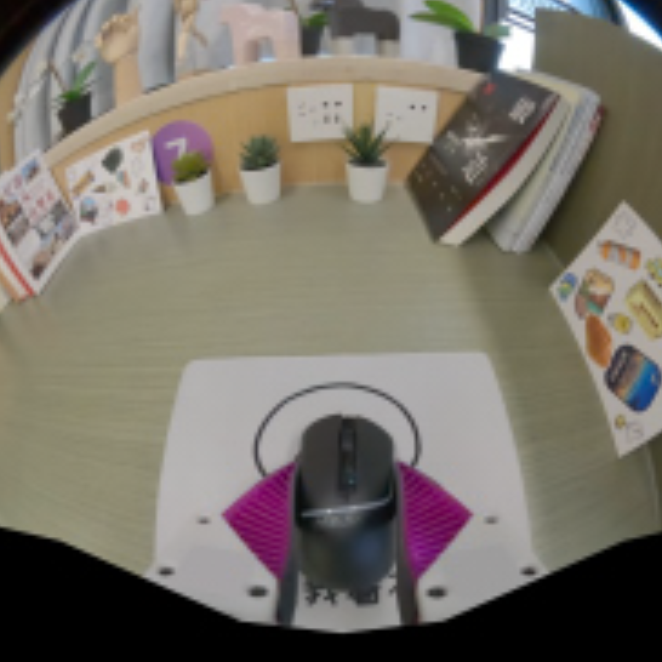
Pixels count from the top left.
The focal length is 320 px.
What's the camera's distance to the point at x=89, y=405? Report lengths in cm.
I'd estimate 22.8 cm.
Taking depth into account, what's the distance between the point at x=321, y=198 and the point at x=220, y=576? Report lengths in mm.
Around 439 mm.
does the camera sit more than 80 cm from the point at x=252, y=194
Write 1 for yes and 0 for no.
0
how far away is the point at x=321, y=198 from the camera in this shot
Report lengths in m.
I'd say 0.422 m.
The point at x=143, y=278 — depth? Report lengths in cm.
Roughly 33.5 cm from the viewpoint.
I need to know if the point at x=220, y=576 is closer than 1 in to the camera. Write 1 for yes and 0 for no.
0
